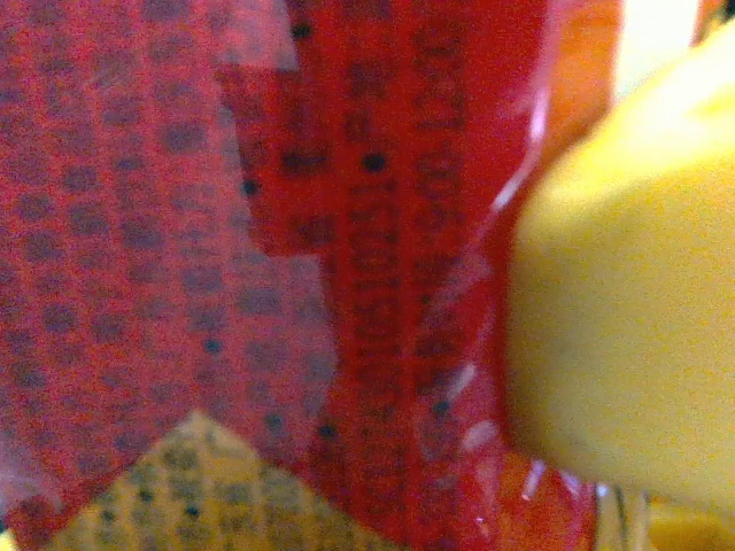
[request] Tell me how far into the scene the point at column 222, row 502 sits, measured from the camera. Roughly is fine. Tell me briefly.
[reply] Maybe 5 centimeters.
